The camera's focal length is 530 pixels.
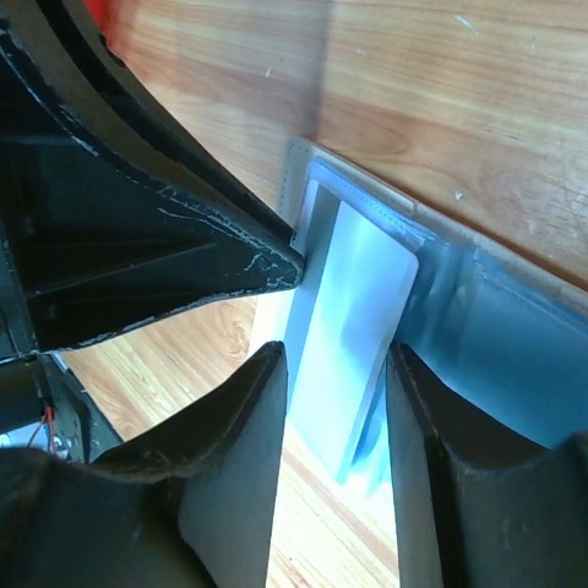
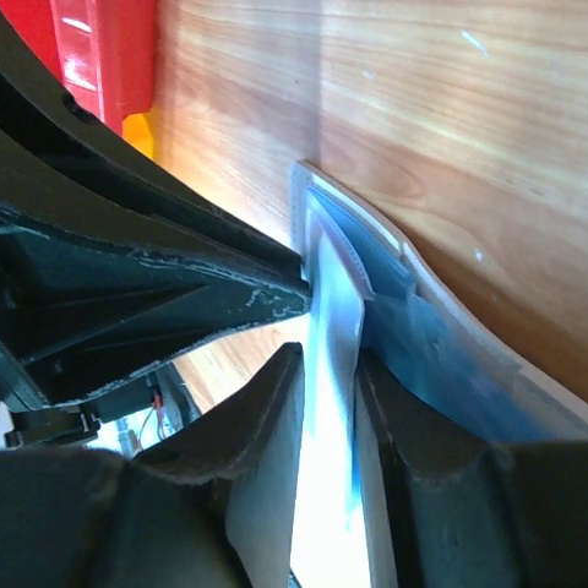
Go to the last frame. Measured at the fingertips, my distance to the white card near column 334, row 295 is 2 centimetres.
